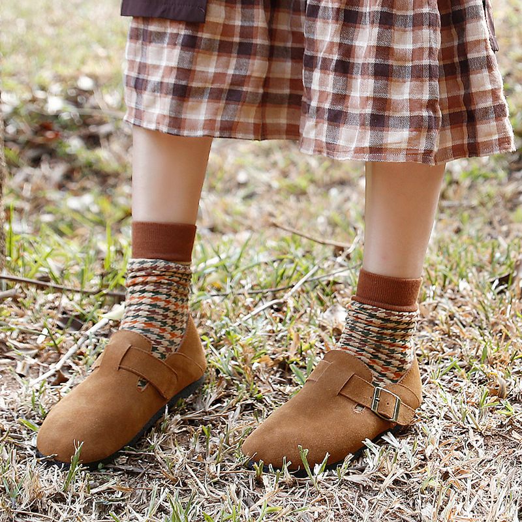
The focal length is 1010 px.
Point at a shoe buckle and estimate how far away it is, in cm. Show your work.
Location: (376, 404)
Endpoints: (373, 389), (397, 419)
Size in pixels = √((397 − 373)² + (419 − 389)²) = 38 px
True size ≈ 4.6 cm
Distance from the camera = focal length × true size / size in pixels = 1010 × 4.6 / 38 = 122.3 cm
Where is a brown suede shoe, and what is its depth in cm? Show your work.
Location: (333, 415)
Endpoints: (245, 454), (419, 376)
Size in pixels = √((419 − 245)² + (454 − 376)²) = 191 px
True size ≈ 22.5 cm
Distance from the camera = focal length × true size / size in pixels = 1010 × 22.5 / 191 = 119.0 cm
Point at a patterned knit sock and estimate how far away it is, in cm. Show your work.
Location: (159, 284)
Endpoints: (156, 355), (162, 224)
Size in pixels = √((162 − 156)² + (355 − 224)²) = 131 px
True size ≈ 16.3 cm
Distance from the camera = focal length × true size / size in pixels = 1010 × 16.3 / 131 = 125.7 cm
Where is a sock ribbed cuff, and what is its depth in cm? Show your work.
Location: (387, 291)
Endpoints: (357, 286), (417, 297)
Size in pixels = √((417 − 357)² + (297 − 286)²) = 61 px
True size ≈ 7.4 cm
Distance from the camera = focal length × true size / size in pixels = 1010 × 7.4 / 61 = 122.5 cm
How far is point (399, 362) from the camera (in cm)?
122.6
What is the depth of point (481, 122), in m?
1.135
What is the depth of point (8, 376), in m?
1.351
